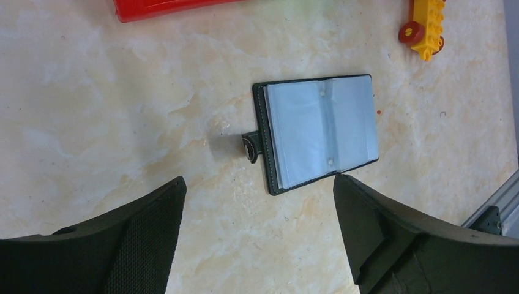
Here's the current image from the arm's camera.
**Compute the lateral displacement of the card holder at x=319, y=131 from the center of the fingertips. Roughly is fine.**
Right 5 cm.

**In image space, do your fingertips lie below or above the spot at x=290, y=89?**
Below.

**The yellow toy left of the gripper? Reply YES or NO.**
NO.

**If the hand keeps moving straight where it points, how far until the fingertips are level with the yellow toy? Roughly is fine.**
24 cm.

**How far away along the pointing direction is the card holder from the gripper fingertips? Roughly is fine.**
10 cm.

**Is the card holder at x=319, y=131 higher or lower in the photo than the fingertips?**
Higher.

